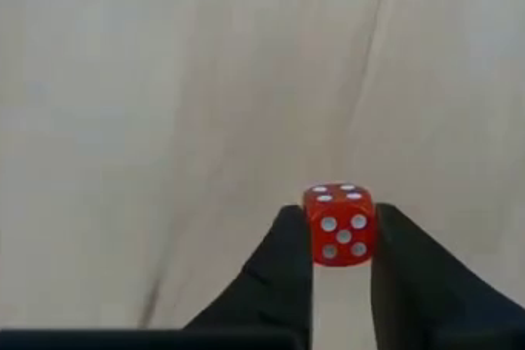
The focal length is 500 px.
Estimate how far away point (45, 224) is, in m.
0.144
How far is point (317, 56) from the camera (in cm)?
14.2
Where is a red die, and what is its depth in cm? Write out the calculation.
Pixel: (339, 205)
Edge pixels: (311, 229), (376, 217)
Span in the image = sqrt((376 - 311)^2 + (229 - 217)^2) = 66 px
True span ≈ 1.3 cm
Distance from the camera = focal length * true span / span in the image = 500 * 1.3 / 66 = 9.8 cm
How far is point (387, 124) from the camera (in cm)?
14.5
